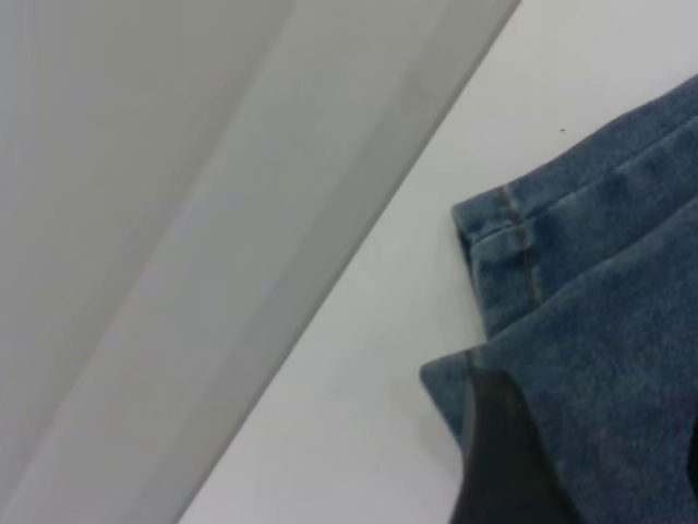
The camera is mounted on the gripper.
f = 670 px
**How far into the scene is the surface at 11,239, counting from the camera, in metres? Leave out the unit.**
0.26

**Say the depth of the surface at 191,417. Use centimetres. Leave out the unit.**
30

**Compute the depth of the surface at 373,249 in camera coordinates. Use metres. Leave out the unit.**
0.26

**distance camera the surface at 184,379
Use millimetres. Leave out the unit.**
303

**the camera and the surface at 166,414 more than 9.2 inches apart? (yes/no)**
Yes

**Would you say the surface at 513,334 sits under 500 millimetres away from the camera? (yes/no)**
Yes

